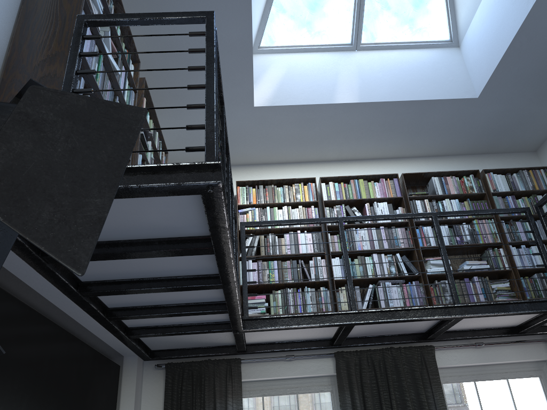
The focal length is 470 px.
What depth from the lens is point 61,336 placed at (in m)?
2.83

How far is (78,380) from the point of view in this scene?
3073 mm

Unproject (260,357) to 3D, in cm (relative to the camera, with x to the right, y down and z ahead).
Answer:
(-12, 158, 435)

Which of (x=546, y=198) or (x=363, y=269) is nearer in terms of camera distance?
(x=546, y=198)

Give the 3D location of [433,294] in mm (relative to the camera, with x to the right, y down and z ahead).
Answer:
(1513, 1026, 4477)

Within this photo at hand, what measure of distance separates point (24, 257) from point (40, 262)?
0.28 ft

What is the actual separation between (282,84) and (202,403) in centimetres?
306

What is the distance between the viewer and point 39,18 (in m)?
2.20

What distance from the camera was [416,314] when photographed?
12.2 feet

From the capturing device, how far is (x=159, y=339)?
13.1 ft

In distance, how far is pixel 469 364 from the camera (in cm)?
444

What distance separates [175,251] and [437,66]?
377 cm

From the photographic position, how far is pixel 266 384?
4.42m

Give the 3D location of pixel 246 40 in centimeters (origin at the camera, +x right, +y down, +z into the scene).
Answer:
(-22, -119, 385)

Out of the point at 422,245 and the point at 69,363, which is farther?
the point at 422,245

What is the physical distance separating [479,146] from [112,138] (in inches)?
221

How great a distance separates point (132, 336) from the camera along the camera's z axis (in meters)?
3.59

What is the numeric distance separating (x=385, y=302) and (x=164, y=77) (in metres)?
2.88

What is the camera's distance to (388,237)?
4.78m

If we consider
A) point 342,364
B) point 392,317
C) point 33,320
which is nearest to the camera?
point 33,320

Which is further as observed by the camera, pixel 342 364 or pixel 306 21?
pixel 306 21

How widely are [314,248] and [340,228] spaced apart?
2.28ft

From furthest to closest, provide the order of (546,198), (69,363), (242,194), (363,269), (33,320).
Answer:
(242,194) > (363,269) > (546,198) > (69,363) > (33,320)
